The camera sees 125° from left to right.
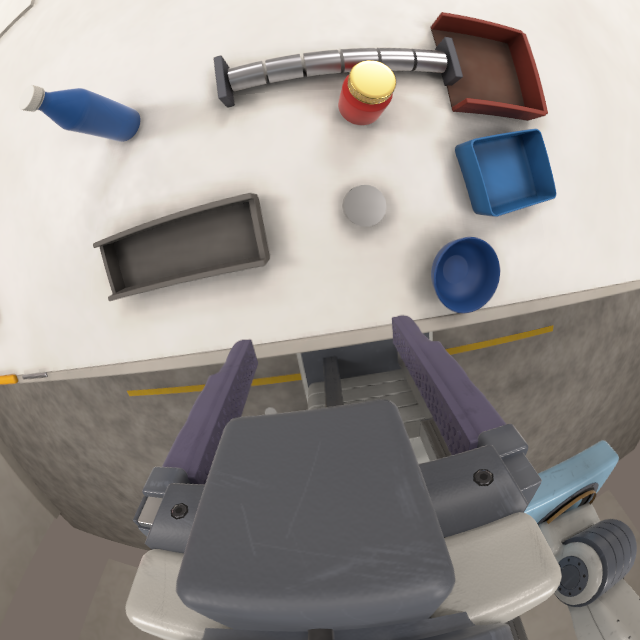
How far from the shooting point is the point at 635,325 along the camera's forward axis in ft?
4.575

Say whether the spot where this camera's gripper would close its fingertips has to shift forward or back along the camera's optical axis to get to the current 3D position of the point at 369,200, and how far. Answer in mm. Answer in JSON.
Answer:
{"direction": "forward", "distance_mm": 185}

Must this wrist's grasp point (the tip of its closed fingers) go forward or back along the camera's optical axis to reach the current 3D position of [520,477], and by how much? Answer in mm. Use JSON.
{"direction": "back", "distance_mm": 114}

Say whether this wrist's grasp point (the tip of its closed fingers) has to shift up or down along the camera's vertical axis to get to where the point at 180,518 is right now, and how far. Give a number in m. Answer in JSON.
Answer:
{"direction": "down", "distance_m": 0.032}

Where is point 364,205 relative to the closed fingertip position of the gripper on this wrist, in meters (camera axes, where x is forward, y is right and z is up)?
(0.187, 0.056, 0.160)

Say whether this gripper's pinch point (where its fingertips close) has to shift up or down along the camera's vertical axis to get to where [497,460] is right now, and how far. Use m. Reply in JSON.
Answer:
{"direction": "down", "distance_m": 0.019}

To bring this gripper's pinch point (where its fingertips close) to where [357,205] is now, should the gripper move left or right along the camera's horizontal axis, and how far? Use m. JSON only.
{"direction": "right", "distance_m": 0.047}

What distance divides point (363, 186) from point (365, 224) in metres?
0.050

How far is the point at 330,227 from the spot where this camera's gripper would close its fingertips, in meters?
0.262

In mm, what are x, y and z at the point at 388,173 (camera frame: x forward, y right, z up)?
(362, 94, 202)

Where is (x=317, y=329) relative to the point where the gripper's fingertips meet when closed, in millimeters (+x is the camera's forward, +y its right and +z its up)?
(278, -6, -2)

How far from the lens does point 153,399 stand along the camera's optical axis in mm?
1494

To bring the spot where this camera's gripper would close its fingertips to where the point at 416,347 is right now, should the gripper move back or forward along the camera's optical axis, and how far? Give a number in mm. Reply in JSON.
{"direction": "back", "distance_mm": 42}

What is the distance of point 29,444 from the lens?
5.887 feet

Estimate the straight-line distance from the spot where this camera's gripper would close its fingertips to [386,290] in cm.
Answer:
28.0

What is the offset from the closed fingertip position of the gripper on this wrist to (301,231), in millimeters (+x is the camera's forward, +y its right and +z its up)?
(223, -27, 134)

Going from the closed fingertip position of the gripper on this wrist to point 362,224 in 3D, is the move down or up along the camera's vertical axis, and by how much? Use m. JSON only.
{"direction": "up", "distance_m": 0.137}

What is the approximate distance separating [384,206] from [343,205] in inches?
2.12

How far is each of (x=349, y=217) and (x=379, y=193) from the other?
51 mm

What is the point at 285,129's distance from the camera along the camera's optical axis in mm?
336
